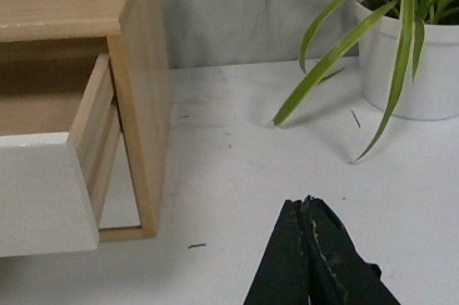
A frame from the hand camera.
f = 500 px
side offset from the fingertips to the drawer located at (1, 186)	12.7cm left.
gripper approach distance the drawer located at (1, 186)	11.6cm.
